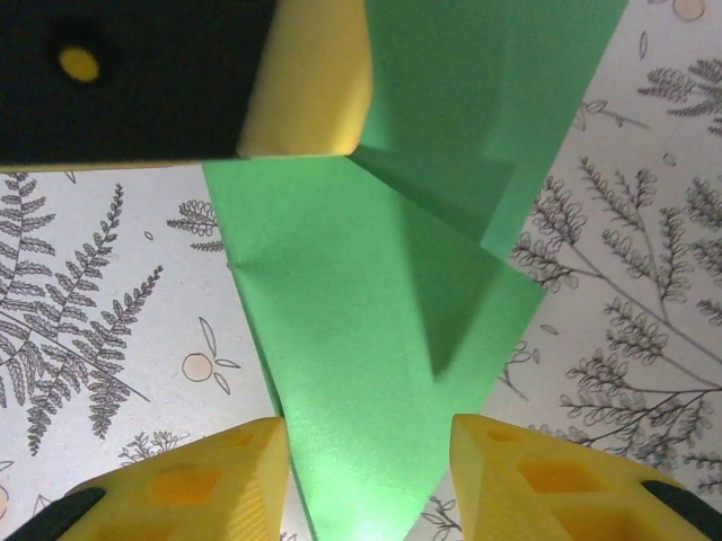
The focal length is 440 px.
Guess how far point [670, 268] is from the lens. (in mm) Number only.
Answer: 121
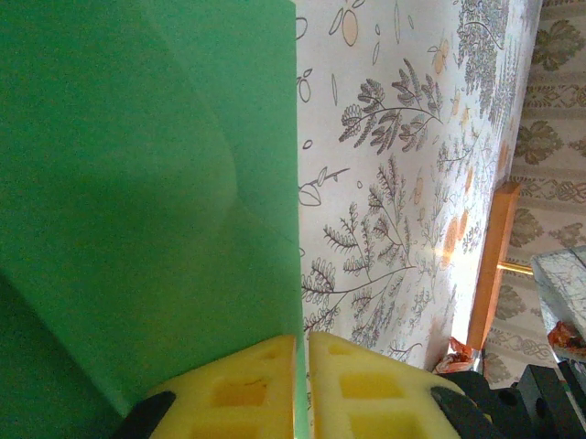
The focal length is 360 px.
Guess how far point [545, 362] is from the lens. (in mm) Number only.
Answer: 614
